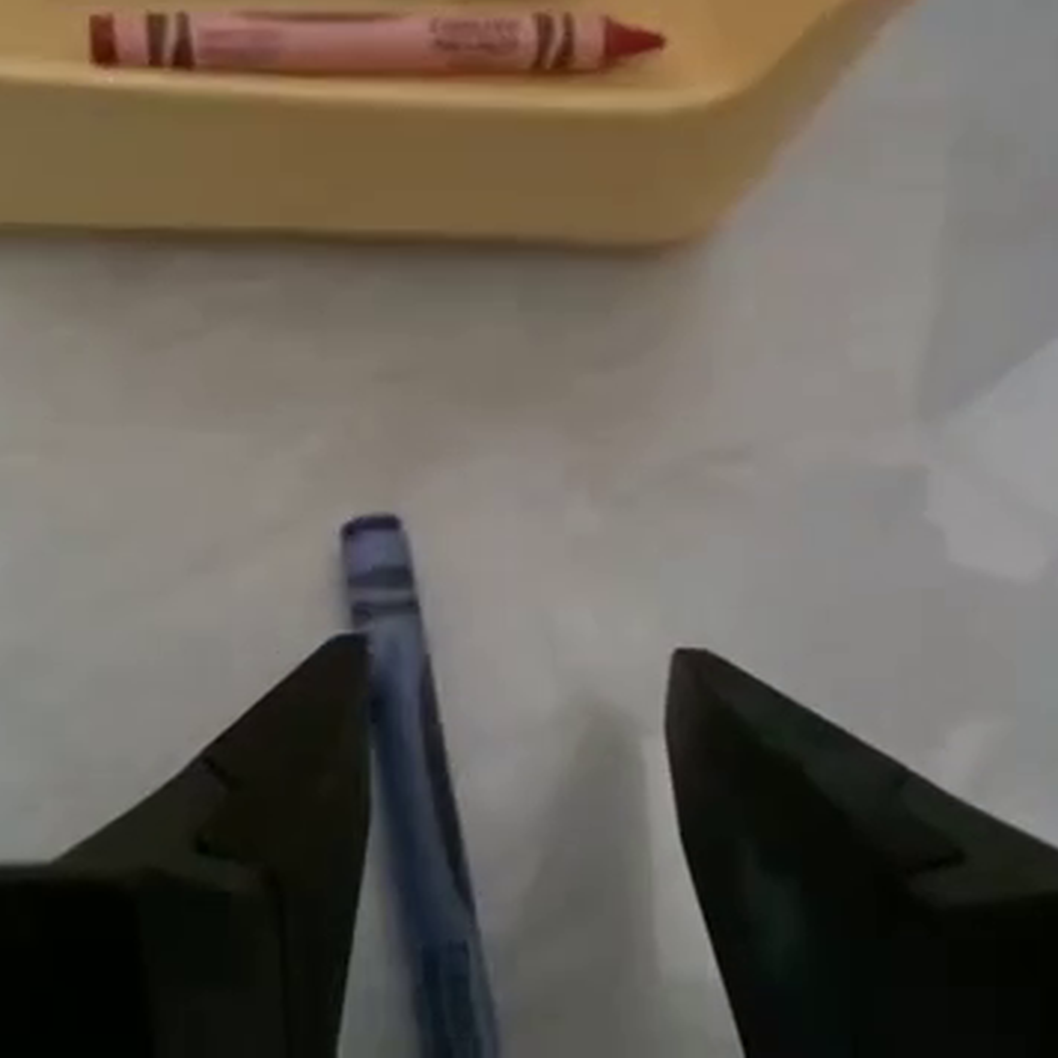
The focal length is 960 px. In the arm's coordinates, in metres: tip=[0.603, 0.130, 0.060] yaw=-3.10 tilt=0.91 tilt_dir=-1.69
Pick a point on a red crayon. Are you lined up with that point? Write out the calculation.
Red crayon: at (260, 43)
Where the gripper would land if lowered straight down: (484, 735)
Gap right in the image ≈ -0.039 m
Gap up in the image ≈ 0.097 m
Image right, in the arm's axes = (cos(yaw), sin(yaw)) = (cos(-3.10), sin(-3.10)) = (-0.999, -0.042)
Image up, in the arm's axes = (-sin(yaw), cos(yaw)) = (0.042, -0.999)
Move = gap right × image right + gap up × image up = -0.039 × (-0.999, -0.042) + 0.097 × (0.042, -0.999) = (0.043, -0.095) m
Target = tip + move = (0.603, 0.130) + (0.043, -0.095) = (0.646, 0.035) m
Length of the move = √(0.043² + (-0.095)²) = 0.104 m
Lined up (within 0.02 m)? 0.104 ≥ 0.02, so no
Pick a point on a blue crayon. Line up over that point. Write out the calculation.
Blue crayon: at (378, 566)
Where the gripper would land if lowered straight down: (484, 735)
Gap right in the image ≈ -0.015 m
Gap up in the image ≈ 0.020 m
Image right, in the arm's axes = (cos(yaw), sin(yaw)) = (cos(-3.10), sin(-3.10)) = (-0.999, -0.042)
Image up, in the arm's axes = (-sin(yaw), cos(yaw)) = (0.042, -0.999)
Move = gap right × image right + gap up × image up = -0.015 × (-0.999, -0.042) + 0.020 × (0.042, -0.999) = (0.016, -0.019) m
Target = tip + move = (0.603, 0.130) + (0.016, -0.019) = (0.619, 0.111) m
Length of the move = √(0.016² + (-0.019)²) = 0.025 m
Lined up to begin with (within 0.02 m)? 0.025 ≥ 0.02, so no
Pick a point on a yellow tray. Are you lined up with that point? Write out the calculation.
Yellow tray: at (10, 135)
Where the gripper would land if lowered straight down: (484, 735)
Gap right in the image ≈ -0.067 m
Gap up in the image ≈ 0.065 m
Image right, in the arm's axes = (cos(yaw), sin(yaw)) = (cos(-3.10), sin(-3.10)) = (-0.999, -0.042)
Image up, in the arm's axes = (-sin(yaw), cos(yaw)) = (0.042, -0.999)
Move = gap right × image right + gap up × image up = -0.067 × (-0.999, -0.042) + 0.065 × (0.042, -0.999) = (0.070, -0.062) m
Target = tip + move = (0.603, 0.130) + (0.070, -0.062) = (0.673, 0.068) m
Length of the move = √(0.070² + (-0.062)²) = 0.094 m
Lined up (within 0.02 m)? 0.094 ≥ 0.02, so no
